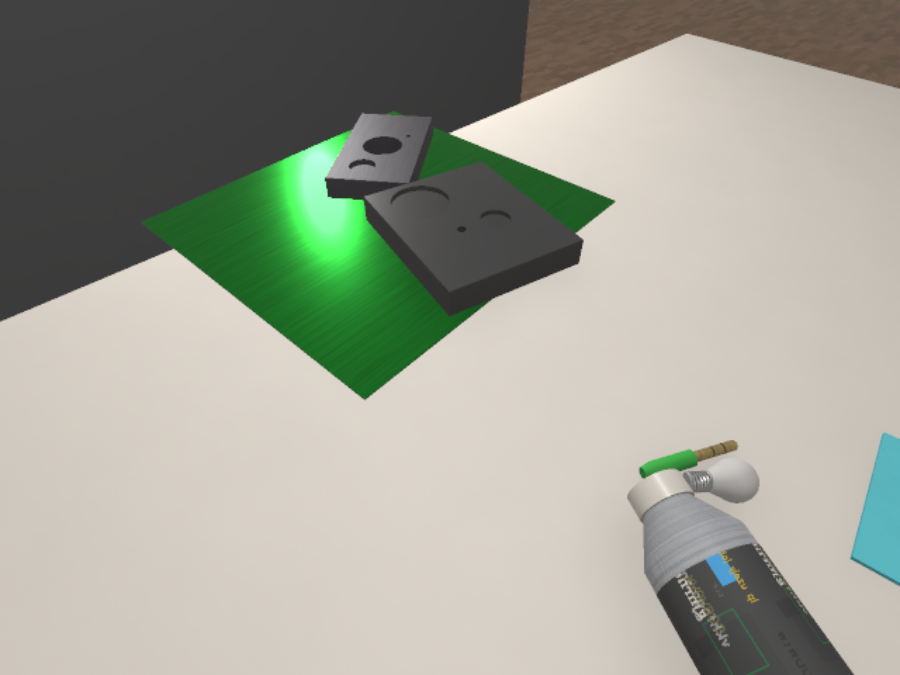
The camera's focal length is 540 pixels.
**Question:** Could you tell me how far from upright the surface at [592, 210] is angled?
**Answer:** 88°

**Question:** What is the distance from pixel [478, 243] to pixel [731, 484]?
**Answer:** 24 cm

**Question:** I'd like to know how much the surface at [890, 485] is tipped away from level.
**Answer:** 0°

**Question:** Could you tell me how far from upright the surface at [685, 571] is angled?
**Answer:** 43°

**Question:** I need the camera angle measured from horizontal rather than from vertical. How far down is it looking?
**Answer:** 46°

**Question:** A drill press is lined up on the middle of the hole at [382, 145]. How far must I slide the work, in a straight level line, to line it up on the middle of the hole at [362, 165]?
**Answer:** 4 cm

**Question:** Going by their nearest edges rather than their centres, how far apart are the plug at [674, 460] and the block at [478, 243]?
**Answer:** 17 cm

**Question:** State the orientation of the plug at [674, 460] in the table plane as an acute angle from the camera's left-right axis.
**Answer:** 17°

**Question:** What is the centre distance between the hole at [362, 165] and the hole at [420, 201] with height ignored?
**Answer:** 9 cm

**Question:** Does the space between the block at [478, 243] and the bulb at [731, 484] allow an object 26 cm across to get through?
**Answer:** no

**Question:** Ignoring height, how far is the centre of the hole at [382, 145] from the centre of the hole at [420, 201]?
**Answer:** 12 cm

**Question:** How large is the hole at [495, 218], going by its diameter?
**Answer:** 3 cm

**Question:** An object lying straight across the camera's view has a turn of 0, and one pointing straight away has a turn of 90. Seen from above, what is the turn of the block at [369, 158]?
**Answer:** 83°

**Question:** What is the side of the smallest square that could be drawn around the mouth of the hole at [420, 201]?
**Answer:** 5 cm

